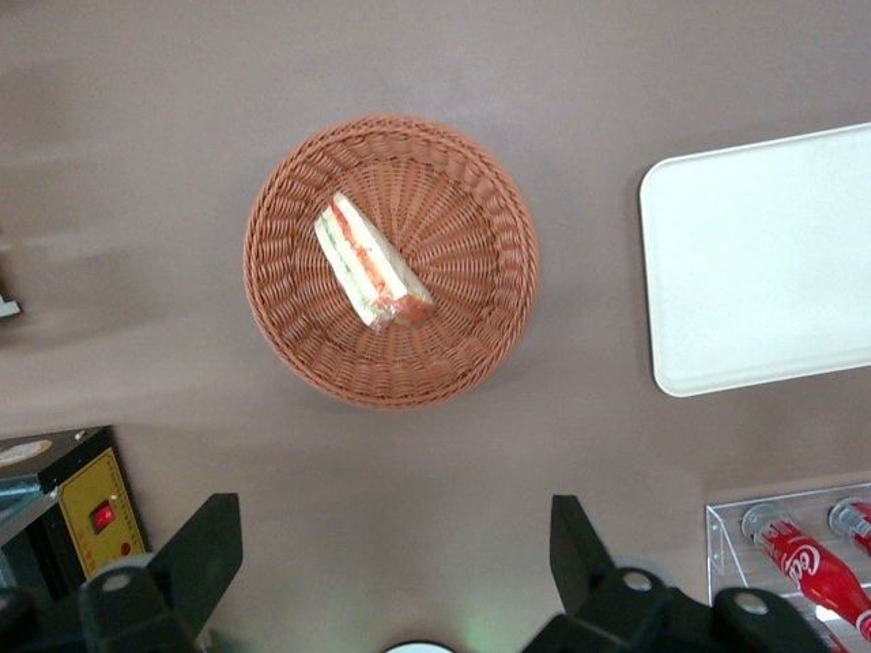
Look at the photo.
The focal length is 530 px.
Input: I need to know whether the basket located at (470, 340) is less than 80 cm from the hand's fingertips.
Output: Yes
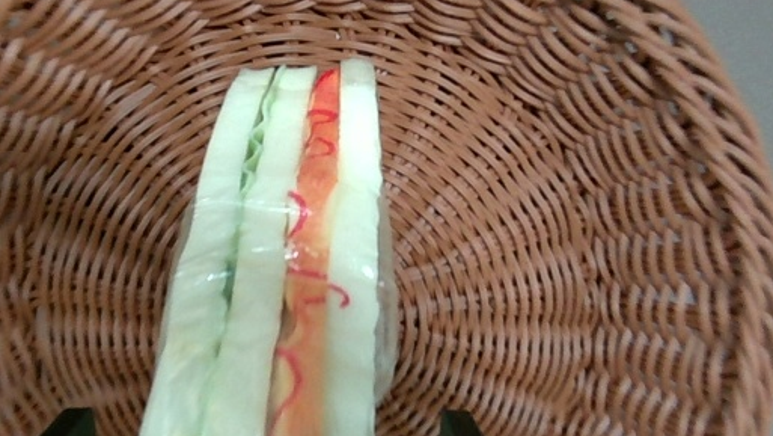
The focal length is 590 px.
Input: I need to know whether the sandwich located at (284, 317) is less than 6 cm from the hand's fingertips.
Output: Yes
